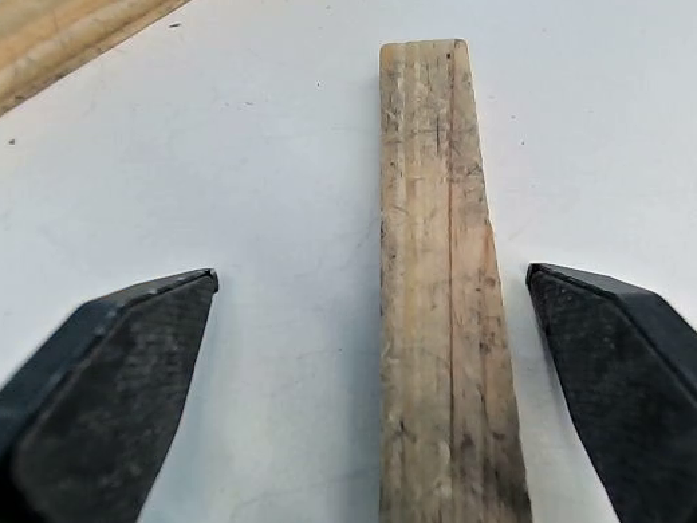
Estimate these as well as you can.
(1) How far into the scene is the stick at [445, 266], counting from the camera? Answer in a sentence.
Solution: The image puts the stick at [445, 266] at a depth of 9.0 cm.
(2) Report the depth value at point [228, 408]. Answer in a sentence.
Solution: The camera depth at point [228, 408] is 9.5 cm.
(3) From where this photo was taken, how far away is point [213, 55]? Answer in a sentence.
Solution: From the viewpoint of this photo, point [213, 55] is 15.4 cm away.
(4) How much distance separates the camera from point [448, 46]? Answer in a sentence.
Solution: In this image, the depth of point [448, 46] is roughly 11.9 cm.
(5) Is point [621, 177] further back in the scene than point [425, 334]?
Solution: yes
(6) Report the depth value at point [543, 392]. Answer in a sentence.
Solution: The camera's distance to point [543, 392] comes out to 9.3 cm.
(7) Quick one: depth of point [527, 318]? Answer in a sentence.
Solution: Point [527, 318] sits 10.2 cm from the camera.
